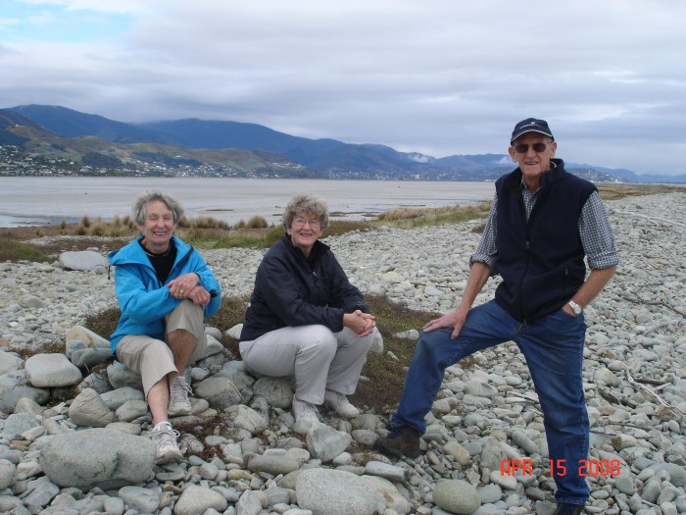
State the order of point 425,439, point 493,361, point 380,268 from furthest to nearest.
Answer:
point 380,268, point 493,361, point 425,439

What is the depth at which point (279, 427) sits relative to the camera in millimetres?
4961

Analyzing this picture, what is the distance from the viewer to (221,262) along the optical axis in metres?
19.0

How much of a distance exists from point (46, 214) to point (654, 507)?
46816 mm

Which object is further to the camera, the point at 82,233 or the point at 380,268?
the point at 82,233

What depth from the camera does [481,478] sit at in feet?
15.2

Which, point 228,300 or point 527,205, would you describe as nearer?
point 527,205

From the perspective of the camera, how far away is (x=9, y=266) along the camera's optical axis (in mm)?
15758

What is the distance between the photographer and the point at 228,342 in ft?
20.9

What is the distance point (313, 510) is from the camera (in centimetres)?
366

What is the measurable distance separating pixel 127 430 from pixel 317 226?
217cm

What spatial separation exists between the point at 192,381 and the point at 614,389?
189 inches

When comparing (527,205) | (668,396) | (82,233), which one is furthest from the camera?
(82,233)

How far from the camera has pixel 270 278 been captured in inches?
185

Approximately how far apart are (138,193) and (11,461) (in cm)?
228

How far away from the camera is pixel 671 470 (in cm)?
469

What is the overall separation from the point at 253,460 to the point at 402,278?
8.52 m

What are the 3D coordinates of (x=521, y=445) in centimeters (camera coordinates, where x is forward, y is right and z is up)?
(512, 161, -170)

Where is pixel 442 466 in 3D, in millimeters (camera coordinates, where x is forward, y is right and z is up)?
(4672, 820, -1721)

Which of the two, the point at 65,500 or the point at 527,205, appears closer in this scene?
the point at 65,500

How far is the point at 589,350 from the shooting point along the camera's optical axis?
8109 mm

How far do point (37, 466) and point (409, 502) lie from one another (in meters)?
2.49

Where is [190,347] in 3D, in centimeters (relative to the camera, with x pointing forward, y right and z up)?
(467, -126, -74)
